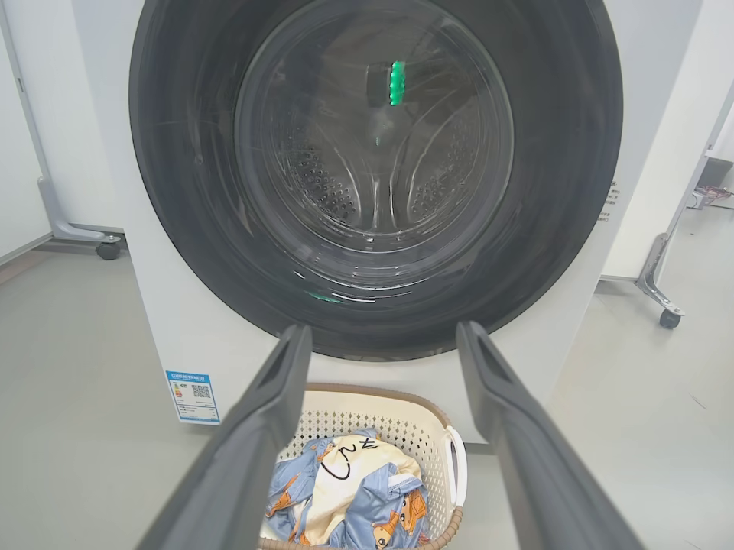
**Question:** Using depth, how far is the spot at pixel (302, 175) from the spot at pixel (651, 520)? Reply in plain English.
**Answer:** A string stretched from the spot at pixel (302, 175) to the spot at pixel (651, 520) would measure 0.698 m.

**Question:** Which is at a greater distance from the camera, the spot at pixel (627, 318) or the spot at pixel (302, 175)? Reply in plain English.
**Answer:** In terms of distance to the camera, between the spot at pixel (627, 318) and the spot at pixel (302, 175) the larger belongs to the spot at pixel (627, 318).

**Question:** camera to the spot at pixel (60, 284) distance pls
Reply in plain English.
**Answer:** Along the camera's viewing axis, the spot at pixel (60, 284) is 0.977 m out.

